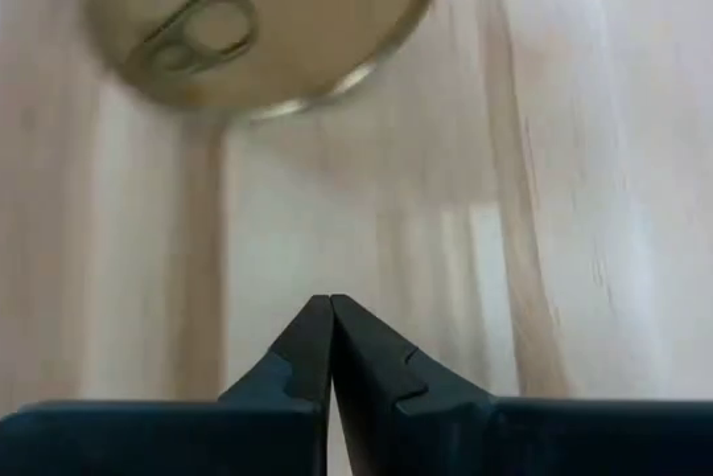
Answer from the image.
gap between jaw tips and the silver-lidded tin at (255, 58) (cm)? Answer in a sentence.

Distance is 9.6 centimetres.

